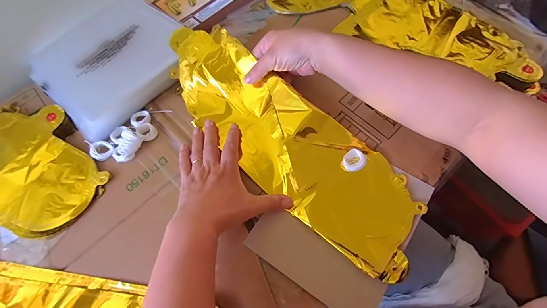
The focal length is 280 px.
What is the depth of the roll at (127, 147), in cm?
38.4
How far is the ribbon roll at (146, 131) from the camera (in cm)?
40.3
